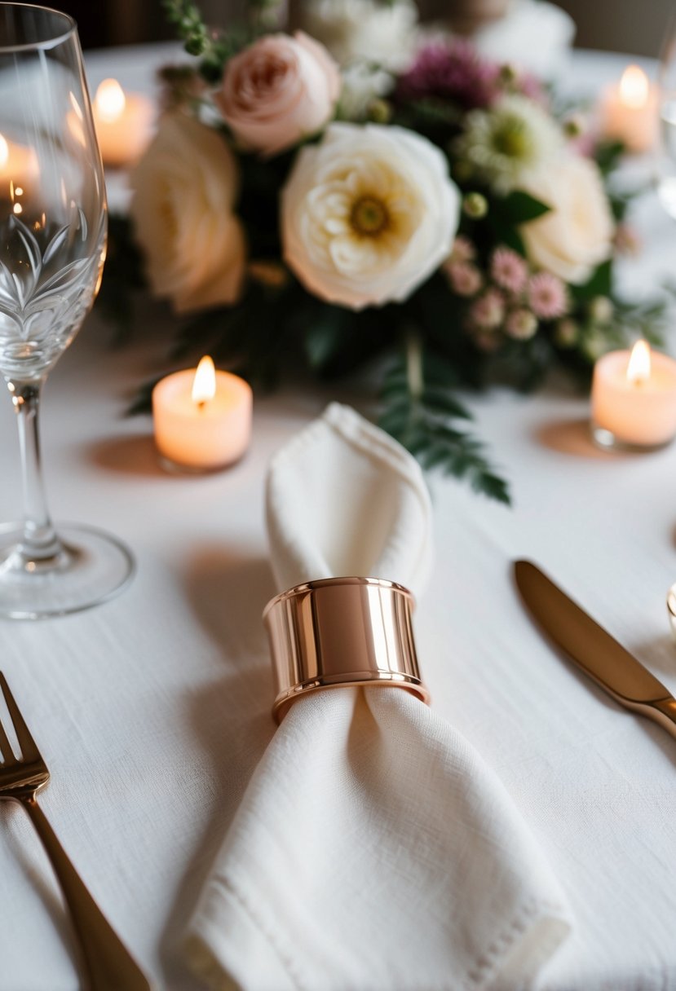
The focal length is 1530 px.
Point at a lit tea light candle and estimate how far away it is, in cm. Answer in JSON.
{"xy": [202, 417], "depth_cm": 62.8}
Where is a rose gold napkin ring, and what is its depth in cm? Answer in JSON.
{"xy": [342, 637], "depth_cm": 50.3}
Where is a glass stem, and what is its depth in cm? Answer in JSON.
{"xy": [32, 480], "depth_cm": 56.5}
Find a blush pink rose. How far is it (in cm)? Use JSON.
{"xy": [279, 91], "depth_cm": 65.0}
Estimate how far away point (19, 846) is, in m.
0.473
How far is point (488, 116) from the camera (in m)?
0.708
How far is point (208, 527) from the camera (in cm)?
60.7
